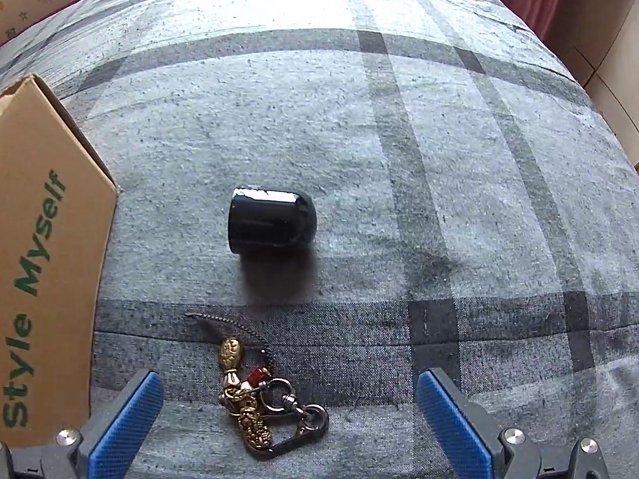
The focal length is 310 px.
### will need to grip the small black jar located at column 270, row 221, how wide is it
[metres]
The small black jar located at column 270, row 221: about 0.029 metres.

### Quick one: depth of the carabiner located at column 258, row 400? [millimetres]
About 144 millimetres.

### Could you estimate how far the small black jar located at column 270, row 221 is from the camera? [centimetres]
I'd say 14.5 centimetres.

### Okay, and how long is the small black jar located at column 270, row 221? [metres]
around 0.043 metres

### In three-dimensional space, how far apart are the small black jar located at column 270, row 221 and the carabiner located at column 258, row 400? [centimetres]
8.7 centimetres or so.

